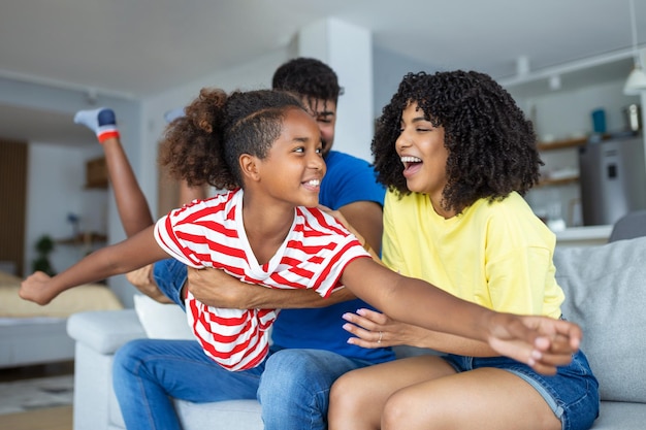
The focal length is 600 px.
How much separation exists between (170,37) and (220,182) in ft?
13.1

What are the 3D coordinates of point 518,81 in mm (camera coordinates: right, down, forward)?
(1932, -1315, 5945)

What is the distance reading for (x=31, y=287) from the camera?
1715 mm

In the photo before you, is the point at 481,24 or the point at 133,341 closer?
the point at 133,341

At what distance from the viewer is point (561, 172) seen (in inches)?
242

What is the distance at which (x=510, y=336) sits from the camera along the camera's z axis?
32.5 inches

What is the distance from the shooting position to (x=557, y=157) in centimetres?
660

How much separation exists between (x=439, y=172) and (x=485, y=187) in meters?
0.11

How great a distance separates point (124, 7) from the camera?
443 centimetres

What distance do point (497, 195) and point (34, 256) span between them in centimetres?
821

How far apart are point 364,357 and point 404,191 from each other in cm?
43

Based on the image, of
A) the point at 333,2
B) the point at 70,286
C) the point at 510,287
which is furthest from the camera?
the point at 333,2

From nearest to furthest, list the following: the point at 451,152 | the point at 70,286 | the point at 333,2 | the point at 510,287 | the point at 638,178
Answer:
the point at 510,287 → the point at 451,152 → the point at 70,286 → the point at 333,2 → the point at 638,178

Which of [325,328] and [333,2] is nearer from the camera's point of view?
[325,328]

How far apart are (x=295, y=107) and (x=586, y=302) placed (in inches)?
36.7

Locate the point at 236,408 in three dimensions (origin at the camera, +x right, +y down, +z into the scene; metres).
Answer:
(-0.23, 0.51, 1.58)

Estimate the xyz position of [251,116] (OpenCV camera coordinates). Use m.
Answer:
(-0.16, -0.22, 1.36)

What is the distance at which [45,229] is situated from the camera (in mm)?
8430

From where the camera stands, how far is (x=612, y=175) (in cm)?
561

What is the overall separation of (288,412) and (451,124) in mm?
719

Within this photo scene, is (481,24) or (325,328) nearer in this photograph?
(325,328)

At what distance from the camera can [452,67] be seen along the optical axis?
611 centimetres

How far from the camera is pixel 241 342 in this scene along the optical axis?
56.6 inches
